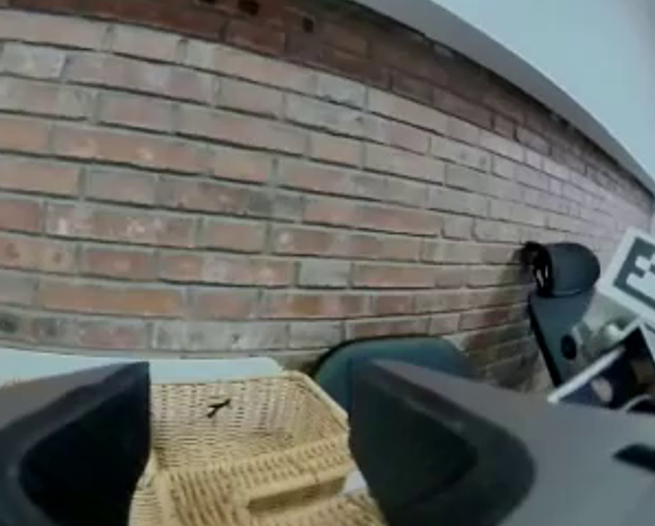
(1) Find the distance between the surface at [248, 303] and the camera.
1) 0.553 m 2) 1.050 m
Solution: 1
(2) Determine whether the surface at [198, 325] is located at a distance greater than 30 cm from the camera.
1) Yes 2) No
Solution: 1
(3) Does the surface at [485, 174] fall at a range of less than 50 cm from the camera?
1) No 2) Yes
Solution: 1
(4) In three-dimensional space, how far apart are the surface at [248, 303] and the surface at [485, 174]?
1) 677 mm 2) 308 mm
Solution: 1
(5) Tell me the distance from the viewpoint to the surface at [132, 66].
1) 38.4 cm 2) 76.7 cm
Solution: 1
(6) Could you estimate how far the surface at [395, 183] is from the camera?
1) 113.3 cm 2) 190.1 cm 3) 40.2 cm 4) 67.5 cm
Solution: 4
